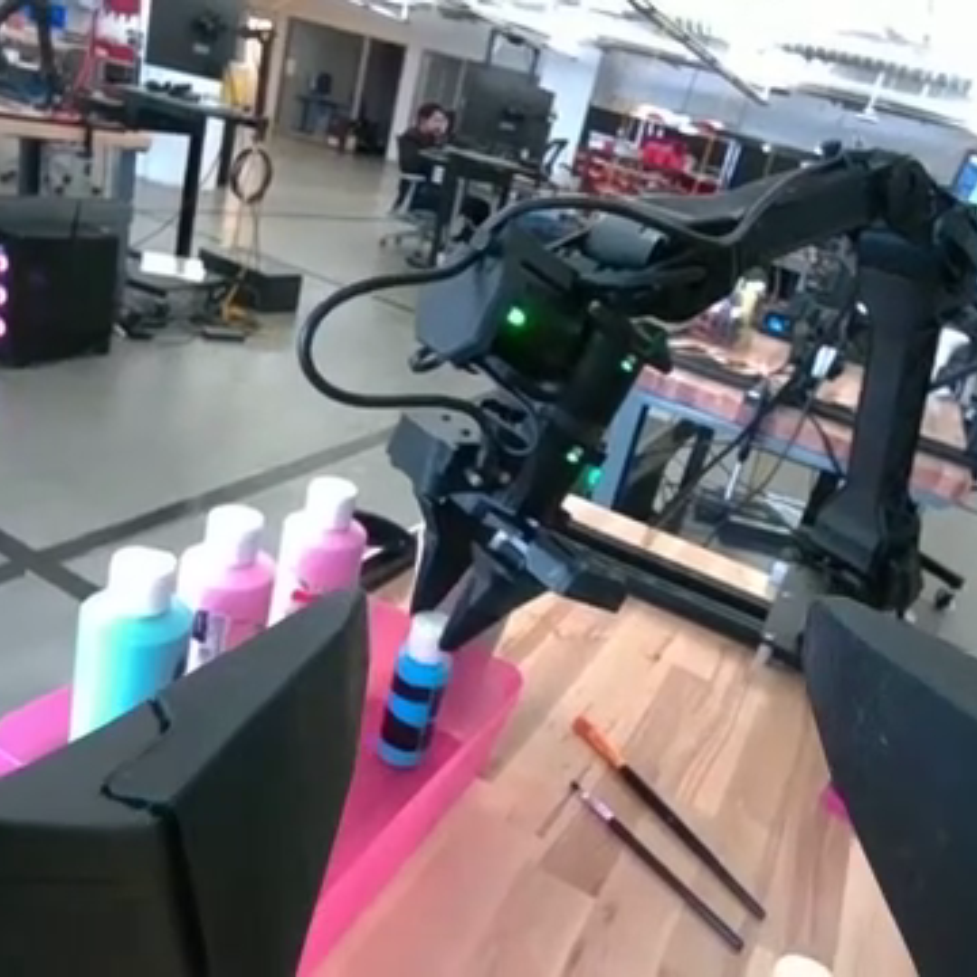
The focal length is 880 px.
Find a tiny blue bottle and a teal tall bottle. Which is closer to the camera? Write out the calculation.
Tiny blue bottle: at (422, 666), depth ≈ 52.8 cm
Teal tall bottle: at (131, 647), depth ≈ 39.1 cm
Depths: 39.1 < 52.8
Closer to the camera: teal tall bottle
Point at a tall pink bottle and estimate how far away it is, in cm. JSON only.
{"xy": [324, 541], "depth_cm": 51.3}
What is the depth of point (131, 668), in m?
0.39
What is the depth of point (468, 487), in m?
0.48
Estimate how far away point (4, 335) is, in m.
3.27
